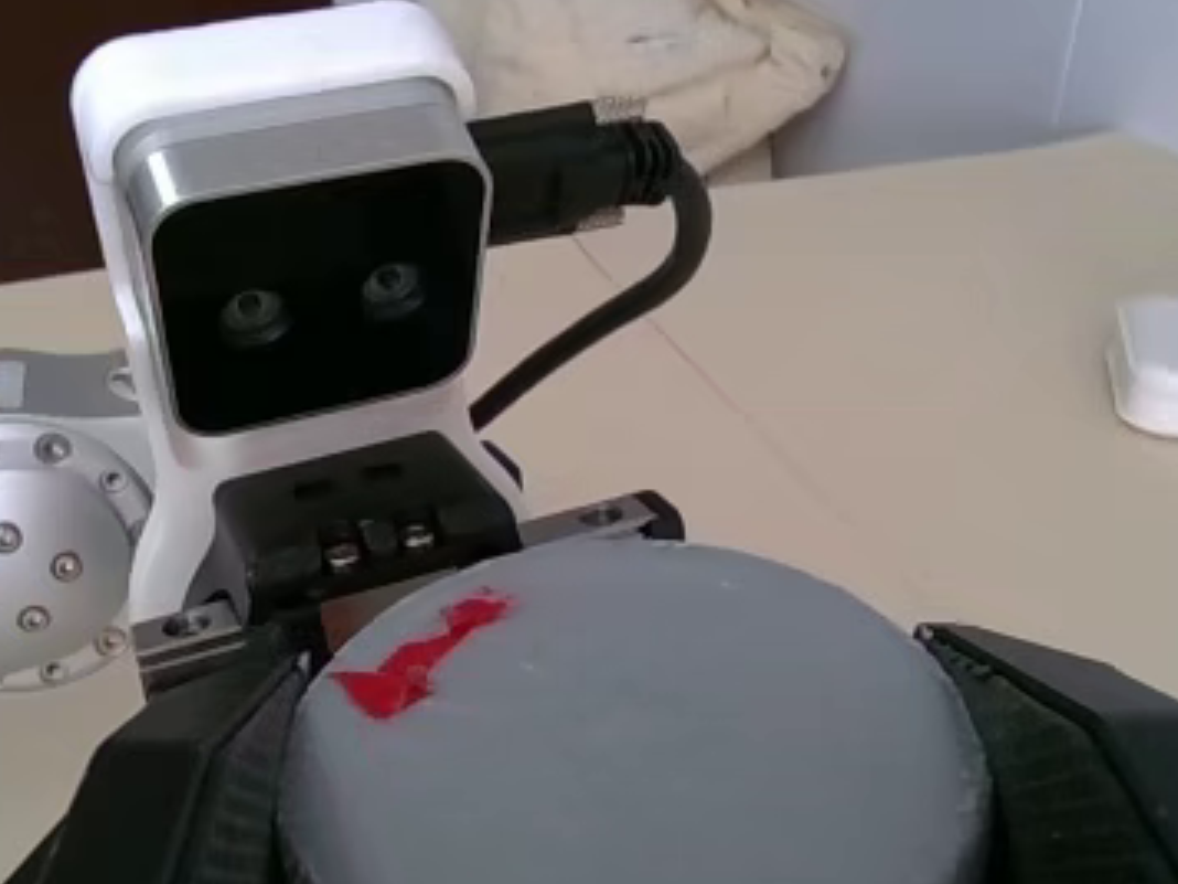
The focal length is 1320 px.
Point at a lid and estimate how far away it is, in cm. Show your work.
Location: (640, 806)
Opposite edges: (282, 826), (984, 826)
Apparent size = 984 − 282 = 702 px
Actual size ≈ 4.4 cm
Distance from the camera = focal length × actual size / apparent size = 1320 × 4.4 / 702 = 8.3 cm
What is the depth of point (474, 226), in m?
0.16
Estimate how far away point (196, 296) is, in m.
0.15
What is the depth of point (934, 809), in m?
0.08
